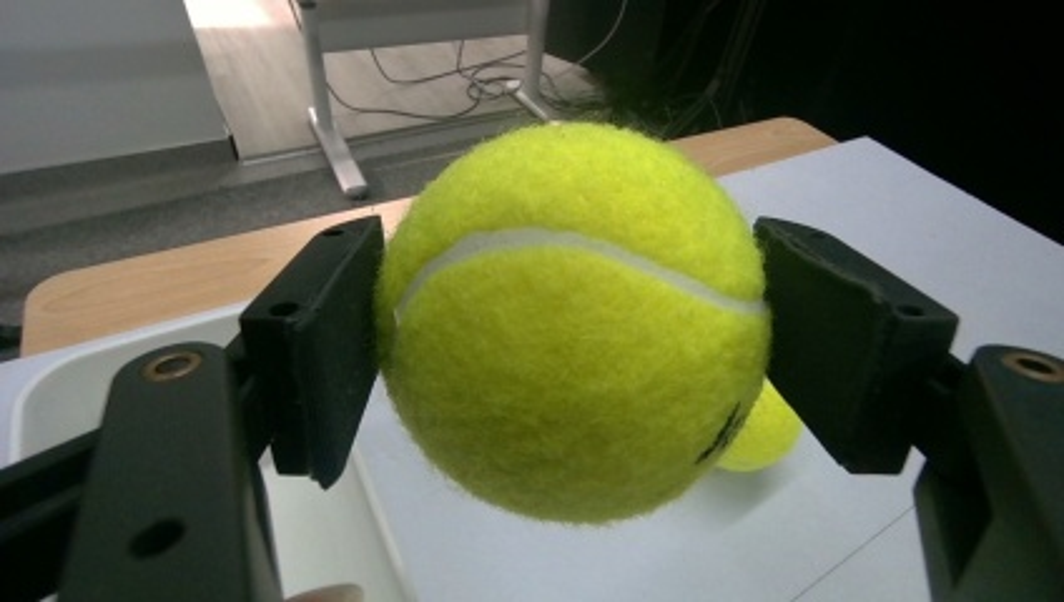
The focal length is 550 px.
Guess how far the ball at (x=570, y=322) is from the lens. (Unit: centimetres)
7.9
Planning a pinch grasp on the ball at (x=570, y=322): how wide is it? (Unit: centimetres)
6.8
